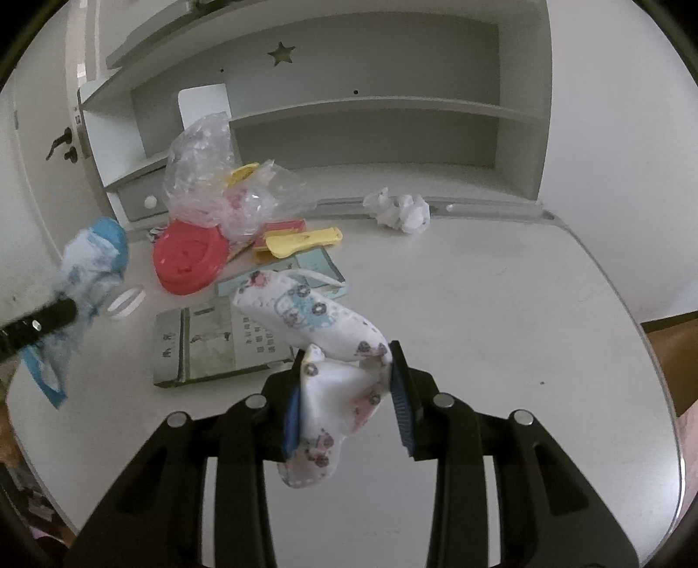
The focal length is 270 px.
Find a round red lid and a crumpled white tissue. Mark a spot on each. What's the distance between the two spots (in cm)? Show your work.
Round red lid: pixel (189, 258), depth ~ 20.9 cm
Crumpled white tissue: pixel (399, 209), depth ~ 23.6 cm
Difference across the image ~ 19.5 cm
Depth difference = 23.6 - 20.9 = 2.7 cm
Distance = sqrt(difference across the image**2 + depth difference**2) = sqrt(19.5**2 + 2.7**2) = 19.7 cm
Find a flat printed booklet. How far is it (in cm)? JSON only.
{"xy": [209, 344], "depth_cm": 15.6}
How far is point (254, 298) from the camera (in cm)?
10.7
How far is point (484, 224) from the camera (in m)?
0.257
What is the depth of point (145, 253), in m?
0.296
